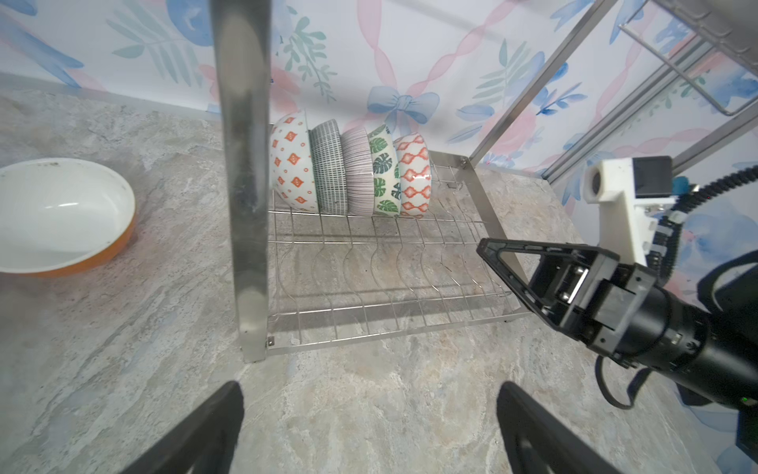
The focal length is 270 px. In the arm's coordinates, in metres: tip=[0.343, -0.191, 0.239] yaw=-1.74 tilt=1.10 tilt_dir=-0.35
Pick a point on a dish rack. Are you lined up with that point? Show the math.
Dish rack: at (246, 164)
Spot straight below the gripper: (296, 425)
Error right in the picture ≈ -0.064 m
Error up in the picture ≈ 0.094 m
Picture right, in the arm's axes = (cos(yaw), sin(yaw)) = (cos(-1.74), sin(-1.74)) = (-0.168, -0.986)
Picture up, in the arm's axes = (-sin(yaw), cos(yaw)) = (0.986, -0.168)
Move = error right × picture right + error up × picture up = -0.064 × (-0.168, -0.986) + 0.094 × (0.986, -0.168) = (0.103, 0.047) m
Goal = tip + move = (0.343, -0.191) + (0.103, 0.047) = (0.446, -0.144) m
Distance to move = √(0.103² + 0.047²) = 0.113 m
Lined up (within 0.02 m)? 0.113 ≥ 0.02, so no
